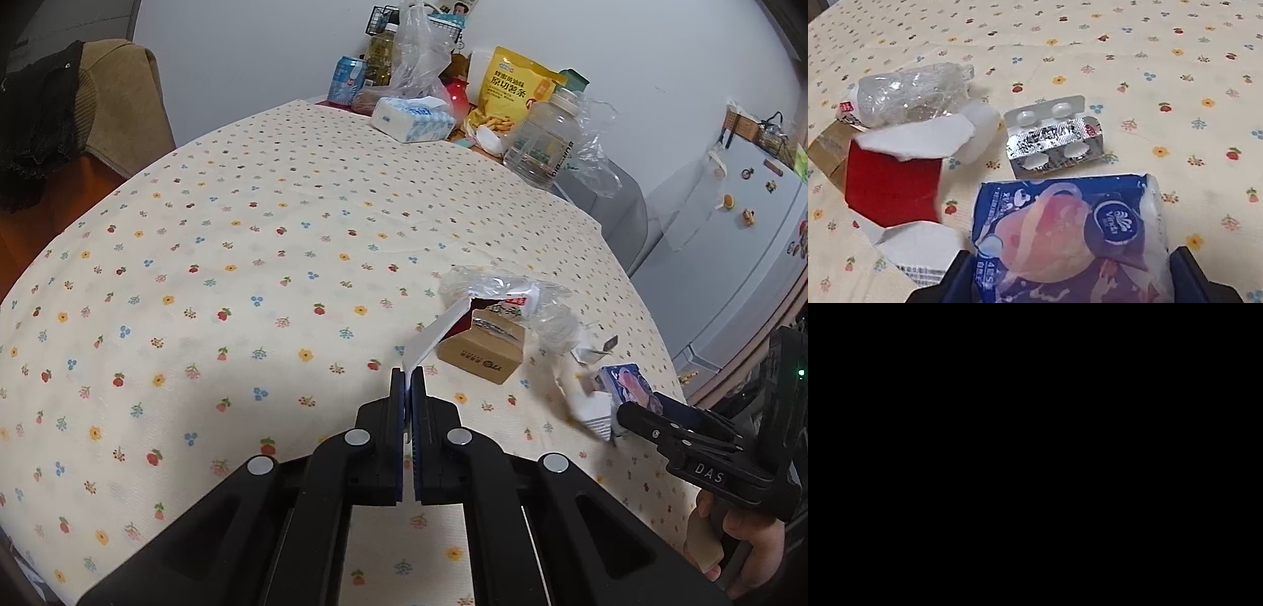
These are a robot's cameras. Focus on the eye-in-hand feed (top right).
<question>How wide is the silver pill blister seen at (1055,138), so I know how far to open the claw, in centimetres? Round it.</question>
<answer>4 centimetres</answer>
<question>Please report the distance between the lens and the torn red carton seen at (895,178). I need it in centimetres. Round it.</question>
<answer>15 centimetres</answer>
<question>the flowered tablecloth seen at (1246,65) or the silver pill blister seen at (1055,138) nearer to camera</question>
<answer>the silver pill blister</answer>
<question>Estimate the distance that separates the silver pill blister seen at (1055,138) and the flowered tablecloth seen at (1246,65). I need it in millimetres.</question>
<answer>145 millimetres</answer>
